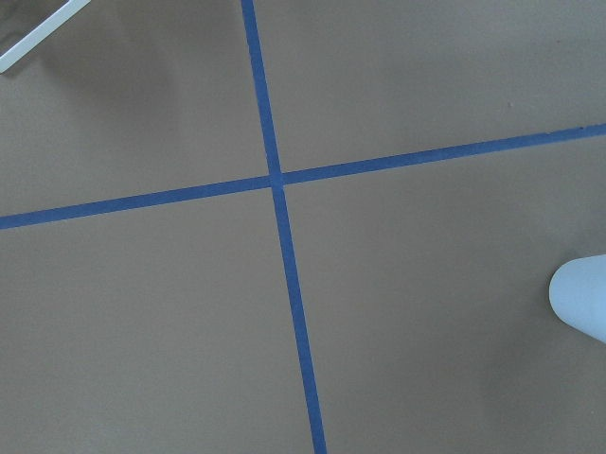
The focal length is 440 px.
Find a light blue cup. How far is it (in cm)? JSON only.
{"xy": [583, 303], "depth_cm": 31.7}
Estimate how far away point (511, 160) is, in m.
0.373
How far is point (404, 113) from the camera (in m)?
0.369
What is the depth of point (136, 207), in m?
0.355
